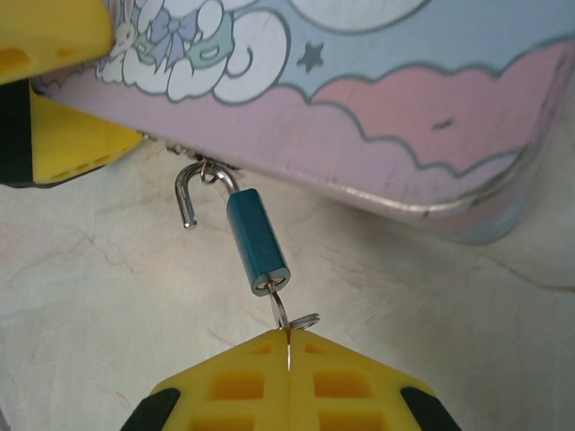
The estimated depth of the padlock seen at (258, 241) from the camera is 0.092 meters.
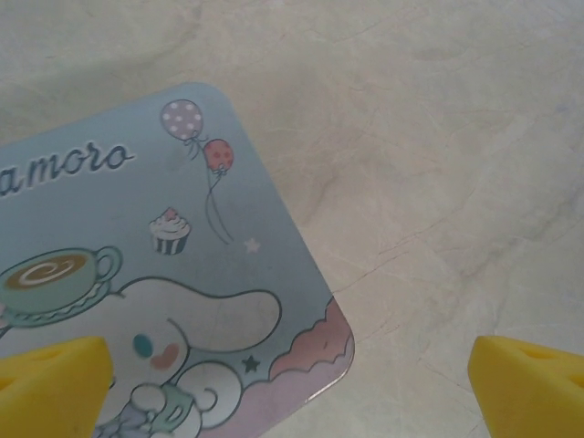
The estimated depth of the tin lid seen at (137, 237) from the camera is 0.125 meters.
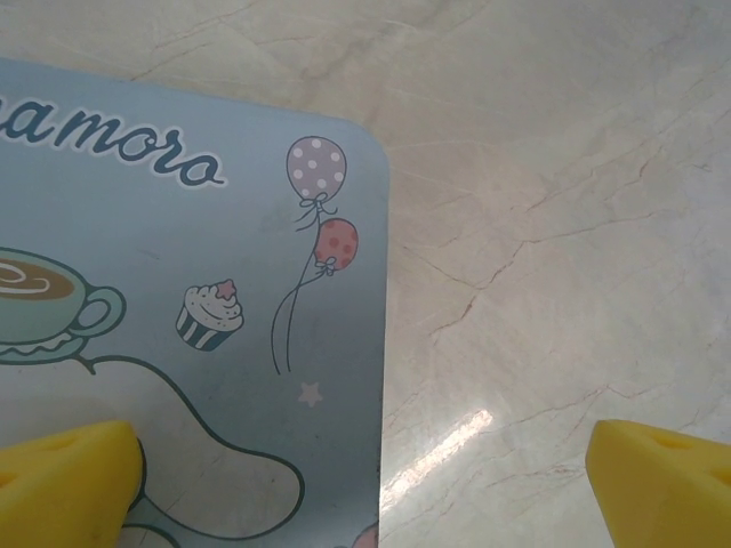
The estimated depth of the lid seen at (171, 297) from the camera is 0.099 meters.
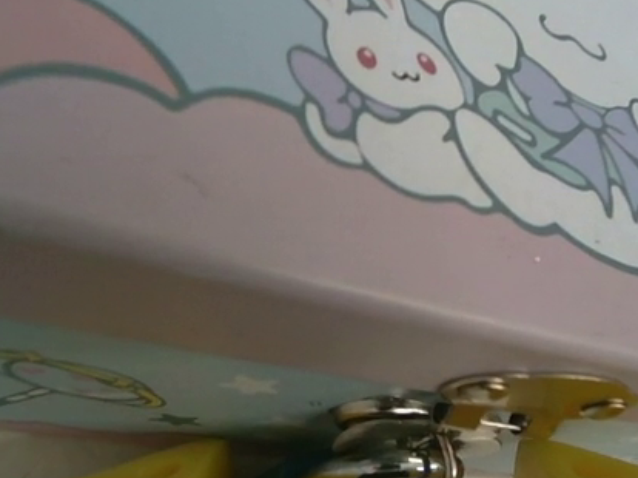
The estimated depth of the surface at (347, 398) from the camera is 0.069 meters.
